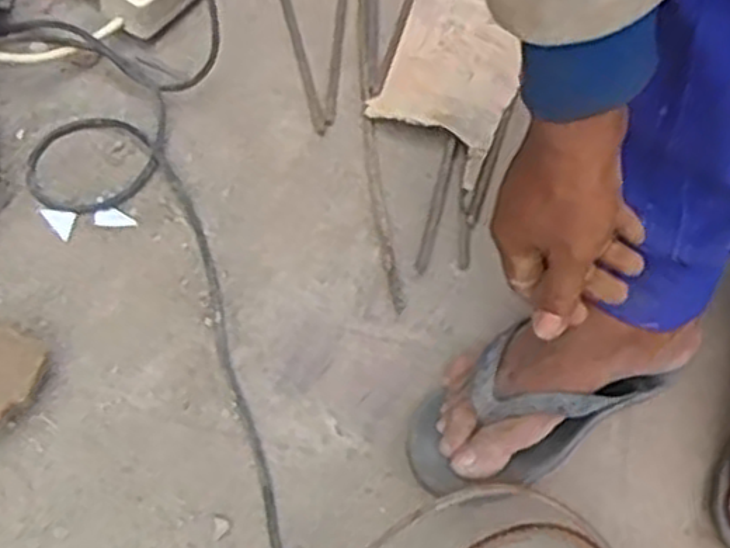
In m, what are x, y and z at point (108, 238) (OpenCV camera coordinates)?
(-0.215, -0.030, 0.775)

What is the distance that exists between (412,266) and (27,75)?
399 mm

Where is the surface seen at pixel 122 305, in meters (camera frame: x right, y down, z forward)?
(-0.196, 0.026, 0.743)

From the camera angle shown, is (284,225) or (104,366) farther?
(284,225)

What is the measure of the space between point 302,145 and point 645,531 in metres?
0.43

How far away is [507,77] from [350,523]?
17.10 inches

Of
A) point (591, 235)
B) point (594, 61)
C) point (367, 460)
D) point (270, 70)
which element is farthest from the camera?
point (270, 70)

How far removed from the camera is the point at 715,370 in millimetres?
749

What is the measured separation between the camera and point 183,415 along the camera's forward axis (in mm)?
703

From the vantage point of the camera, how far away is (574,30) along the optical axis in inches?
16.31

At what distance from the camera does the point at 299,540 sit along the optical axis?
0.66 metres

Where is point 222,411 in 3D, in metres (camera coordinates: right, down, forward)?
(-0.110, 0.105, 0.707)

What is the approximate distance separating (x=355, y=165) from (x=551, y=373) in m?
0.28

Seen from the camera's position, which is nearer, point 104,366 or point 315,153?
point 104,366

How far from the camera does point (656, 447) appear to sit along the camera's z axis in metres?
0.72

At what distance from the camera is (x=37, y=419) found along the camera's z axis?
686 mm

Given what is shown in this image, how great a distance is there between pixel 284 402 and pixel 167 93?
0.31 meters

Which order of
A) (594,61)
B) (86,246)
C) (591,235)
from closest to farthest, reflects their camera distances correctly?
(594,61)
(591,235)
(86,246)

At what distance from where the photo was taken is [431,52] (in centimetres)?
87.5

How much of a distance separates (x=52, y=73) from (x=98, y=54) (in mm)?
51

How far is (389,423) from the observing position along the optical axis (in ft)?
2.31

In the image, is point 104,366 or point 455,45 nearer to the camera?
point 104,366

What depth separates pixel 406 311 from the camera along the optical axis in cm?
75.6
